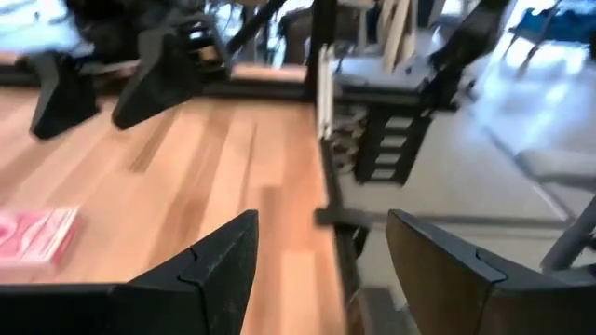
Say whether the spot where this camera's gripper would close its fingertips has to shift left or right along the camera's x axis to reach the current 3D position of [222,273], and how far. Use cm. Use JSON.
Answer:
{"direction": "left", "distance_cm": 2.8}

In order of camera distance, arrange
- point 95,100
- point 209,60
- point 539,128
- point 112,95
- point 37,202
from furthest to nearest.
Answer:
point 539,128
point 112,95
point 37,202
point 95,100
point 209,60

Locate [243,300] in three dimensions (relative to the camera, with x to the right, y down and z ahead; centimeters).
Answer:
(-1.6, 3.7, 8.5)

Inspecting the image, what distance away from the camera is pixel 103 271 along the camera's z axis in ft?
0.891

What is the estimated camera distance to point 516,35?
3589 mm

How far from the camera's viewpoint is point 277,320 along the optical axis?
0.826ft

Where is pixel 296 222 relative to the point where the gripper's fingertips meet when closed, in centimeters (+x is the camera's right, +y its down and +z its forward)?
(-1.4, 4.0, 22.8)

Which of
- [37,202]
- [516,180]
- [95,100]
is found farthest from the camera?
[516,180]

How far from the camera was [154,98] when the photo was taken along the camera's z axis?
221mm

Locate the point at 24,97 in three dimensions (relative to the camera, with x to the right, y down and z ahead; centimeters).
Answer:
(-46.7, -12.4, 50.6)

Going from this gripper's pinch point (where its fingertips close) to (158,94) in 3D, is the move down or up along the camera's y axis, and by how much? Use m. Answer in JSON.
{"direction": "up", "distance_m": 0.076}

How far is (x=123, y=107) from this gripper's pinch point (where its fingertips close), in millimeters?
168

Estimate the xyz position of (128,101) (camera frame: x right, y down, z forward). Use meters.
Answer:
(-0.115, -0.046, 0.202)

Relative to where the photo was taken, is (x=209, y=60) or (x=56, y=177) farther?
(x=56, y=177)

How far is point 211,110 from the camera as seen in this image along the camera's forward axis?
0.523m

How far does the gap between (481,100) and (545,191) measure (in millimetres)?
1318

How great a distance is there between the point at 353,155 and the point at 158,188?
1.301 feet

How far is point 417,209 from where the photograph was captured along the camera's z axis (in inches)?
63.90

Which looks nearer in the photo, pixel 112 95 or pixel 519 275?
pixel 519 275

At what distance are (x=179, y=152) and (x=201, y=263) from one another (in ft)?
1.272

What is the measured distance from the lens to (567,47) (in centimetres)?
360.8

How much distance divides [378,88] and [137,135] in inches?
17.17

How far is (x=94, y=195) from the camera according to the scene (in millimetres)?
343

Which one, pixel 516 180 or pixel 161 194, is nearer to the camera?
pixel 161 194

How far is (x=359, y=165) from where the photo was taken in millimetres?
636

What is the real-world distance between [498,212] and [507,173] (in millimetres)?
446

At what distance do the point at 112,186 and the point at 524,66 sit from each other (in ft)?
15.459
